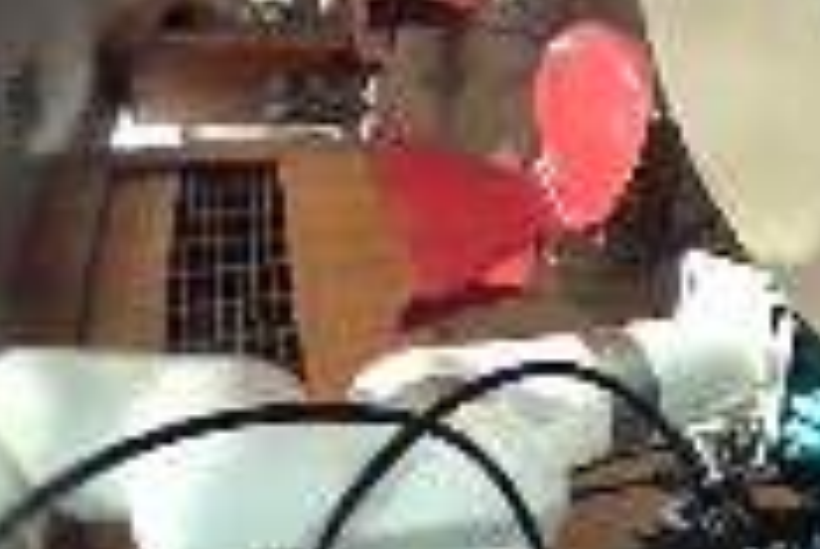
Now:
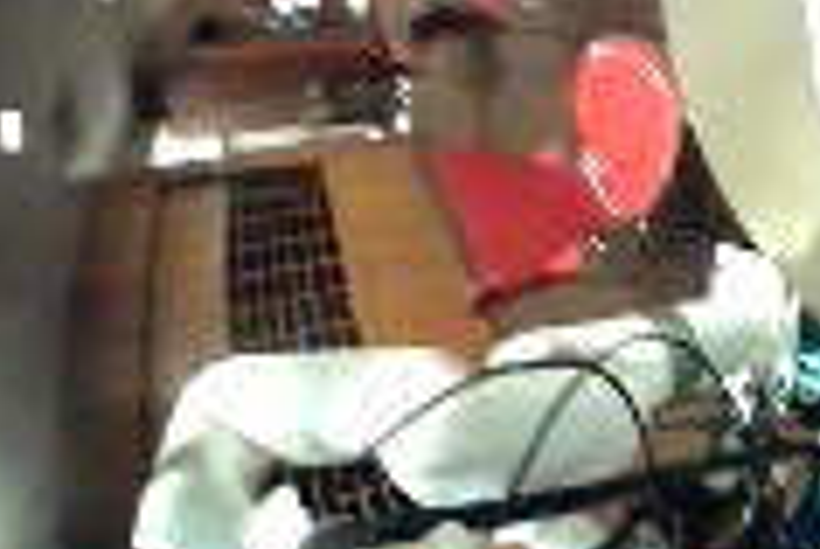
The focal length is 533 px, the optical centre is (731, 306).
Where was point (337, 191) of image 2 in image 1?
[291, 190]
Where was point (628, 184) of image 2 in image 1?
[585, 190]
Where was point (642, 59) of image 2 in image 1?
[612, 53]
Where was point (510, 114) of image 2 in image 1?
[473, 113]
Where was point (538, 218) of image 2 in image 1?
[484, 225]
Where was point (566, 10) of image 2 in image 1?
[538, 6]
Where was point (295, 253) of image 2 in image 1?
[241, 252]
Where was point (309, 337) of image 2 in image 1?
[247, 342]
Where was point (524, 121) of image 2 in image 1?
[486, 120]
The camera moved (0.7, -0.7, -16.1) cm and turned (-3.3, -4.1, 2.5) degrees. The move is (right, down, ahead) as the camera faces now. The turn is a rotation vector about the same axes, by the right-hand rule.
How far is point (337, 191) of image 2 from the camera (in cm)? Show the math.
In image 1: (291, 190)
Lens distortion: too large to triangulate
Estimated depth ≈ 359.7 cm
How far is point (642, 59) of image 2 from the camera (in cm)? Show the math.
In image 1: (612, 53)
Lens distortion: too large to triangulate
Estimated depth ≈ 117.1 cm
